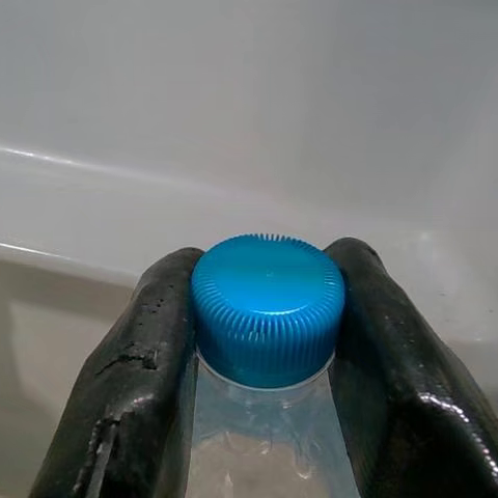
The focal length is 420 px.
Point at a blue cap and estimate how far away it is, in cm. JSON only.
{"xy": [267, 291], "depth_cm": 7.6}
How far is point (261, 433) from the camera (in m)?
0.10
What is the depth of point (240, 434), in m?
0.10
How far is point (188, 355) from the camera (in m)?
0.07
